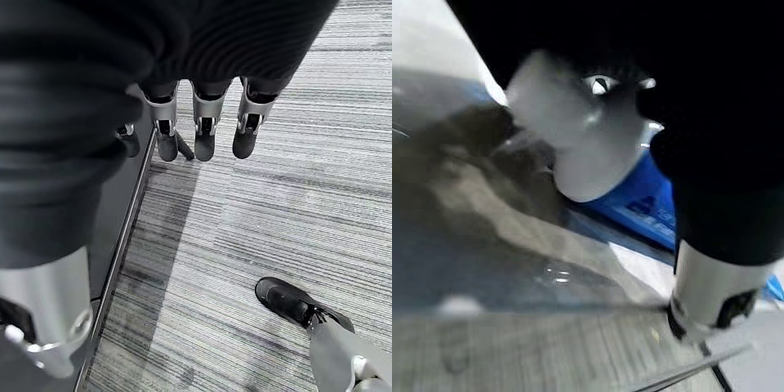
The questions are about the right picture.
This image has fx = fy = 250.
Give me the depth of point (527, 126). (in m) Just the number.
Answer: 0.095
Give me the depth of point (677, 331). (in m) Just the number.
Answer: 0.107
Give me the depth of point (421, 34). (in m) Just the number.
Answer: 0.156
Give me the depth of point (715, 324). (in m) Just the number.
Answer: 0.089
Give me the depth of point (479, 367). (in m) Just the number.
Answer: 0.088
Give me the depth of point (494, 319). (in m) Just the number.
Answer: 0.080
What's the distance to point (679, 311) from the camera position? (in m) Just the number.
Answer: 0.098
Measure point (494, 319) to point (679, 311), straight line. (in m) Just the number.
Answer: 0.068
